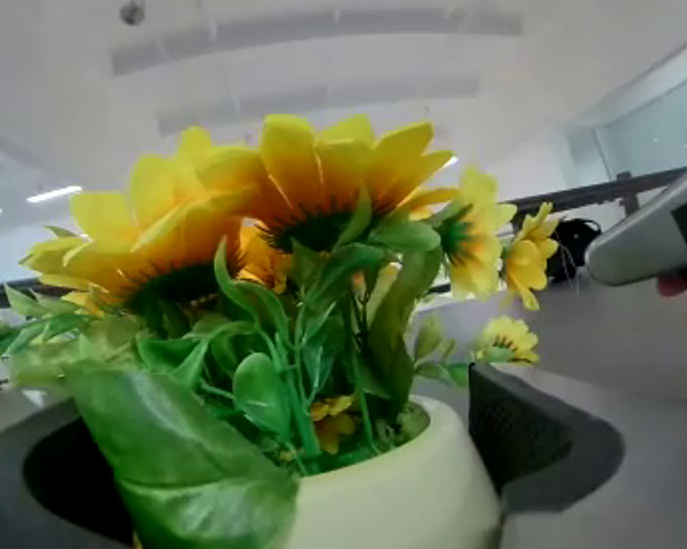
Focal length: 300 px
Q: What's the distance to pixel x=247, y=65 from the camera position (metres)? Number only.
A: 2.8
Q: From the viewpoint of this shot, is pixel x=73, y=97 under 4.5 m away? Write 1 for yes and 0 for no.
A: 1
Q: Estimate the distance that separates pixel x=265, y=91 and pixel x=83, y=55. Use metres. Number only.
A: 2.2
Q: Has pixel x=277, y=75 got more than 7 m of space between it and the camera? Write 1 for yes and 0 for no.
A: 0
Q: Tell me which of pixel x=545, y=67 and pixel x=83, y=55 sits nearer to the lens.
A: pixel x=83, y=55
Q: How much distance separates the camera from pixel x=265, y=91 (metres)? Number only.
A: 3.3
